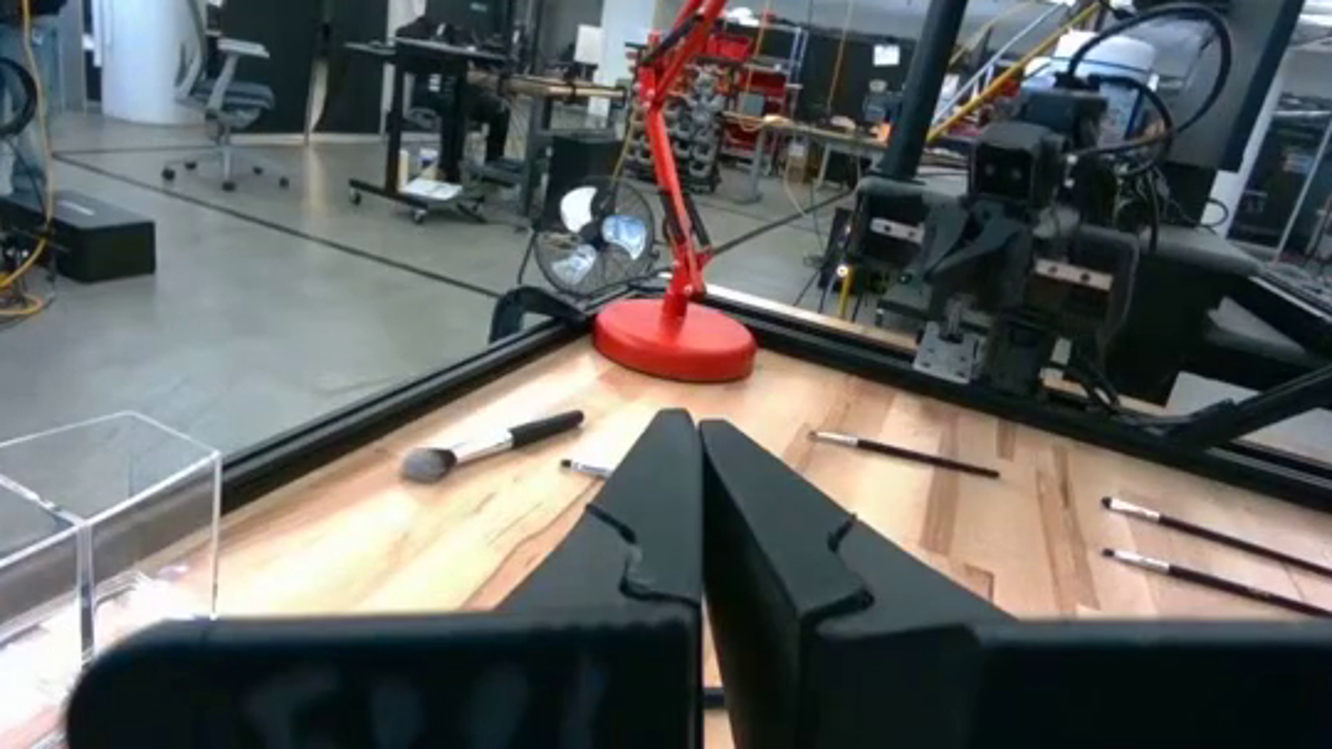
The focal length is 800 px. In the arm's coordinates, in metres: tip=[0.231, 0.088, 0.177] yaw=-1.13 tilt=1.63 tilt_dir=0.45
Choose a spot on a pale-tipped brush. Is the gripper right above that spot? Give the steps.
Pale-tipped brush: pixel (490, 443)
Going straight down, the gripper lands: below the image
Offset right in the image ≈ -0.064 m
Offset up in the image ≈ 0.284 m
Image right, in the arm's axes = (cos(yaw), sin(yaw)) = (cos(-1.13), sin(-1.13)) = (0.427, -0.904)
Image up, in the arm's axes = (-sin(yaw), cos(yaw)) = (0.904, 0.427)
Move = offset right × image right + offset up × image up = -0.064 × (0.427, -0.904) + 0.284 × (0.904, 0.427) = (0.229, 0.179) m
Target = tip + move = (0.231, 0.088) + (0.229, 0.179) = (0.460, 0.267) m
Length of the move = √(0.229² + 0.179²) = 0.291 m
Lined up (within 0.02 m)? 0.291 ≥ 0.02, so no
